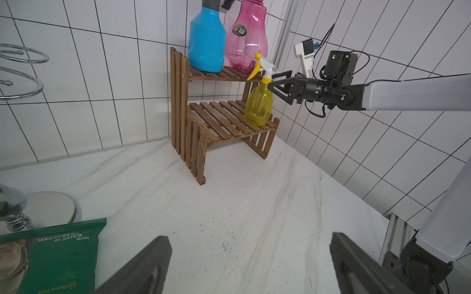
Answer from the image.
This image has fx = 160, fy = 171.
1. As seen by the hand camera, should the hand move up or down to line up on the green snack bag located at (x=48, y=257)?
down
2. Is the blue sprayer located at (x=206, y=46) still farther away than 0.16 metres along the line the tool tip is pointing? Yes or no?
yes
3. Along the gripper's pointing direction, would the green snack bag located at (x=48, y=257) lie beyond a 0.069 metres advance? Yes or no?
yes
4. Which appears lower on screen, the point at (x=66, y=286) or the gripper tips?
the point at (x=66, y=286)
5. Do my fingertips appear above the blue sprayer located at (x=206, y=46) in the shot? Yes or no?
no
